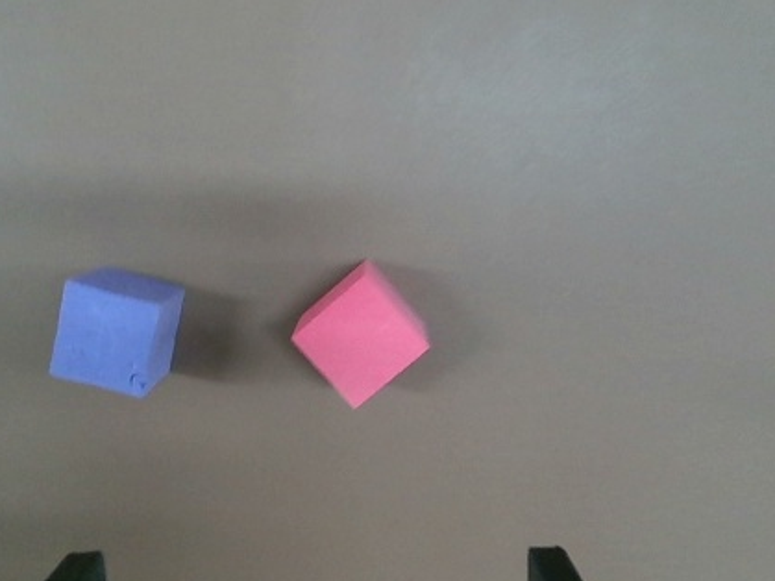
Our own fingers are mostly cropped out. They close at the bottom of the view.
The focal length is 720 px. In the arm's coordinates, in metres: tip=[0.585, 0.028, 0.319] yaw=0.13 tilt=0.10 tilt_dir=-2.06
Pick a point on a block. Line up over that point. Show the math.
Block: pixel (359, 335)
Going straight down, the gripper lands at: (369, 311)
Error right in the image: about -0.006 m
Error up in the image: about -0.015 m
Image right, in the arm's axes = (cos(yaw), sin(yaw)) = (cos(0.13), sin(0.13)) = (0.992, 0.130)
Image up, in the arm's axes = (-sin(yaw), cos(yaw)) = (-0.130, 0.992)
Move = error right * image right + error up * image up = -0.006 * (0.992, 0.130) + (-0.015) * (-0.130, 0.992) = (-0.004, -0.016) m
Goal = tip + move = (0.585, 0.028) + (-0.004, -0.016) = (0.581, 0.012) m
Distance to move = sqrt((-0.004)^2 + (-0.016)^2) = 0.016 m
Lined up before the move (within 0.02 m)? 0.016 < 0.02, so yes
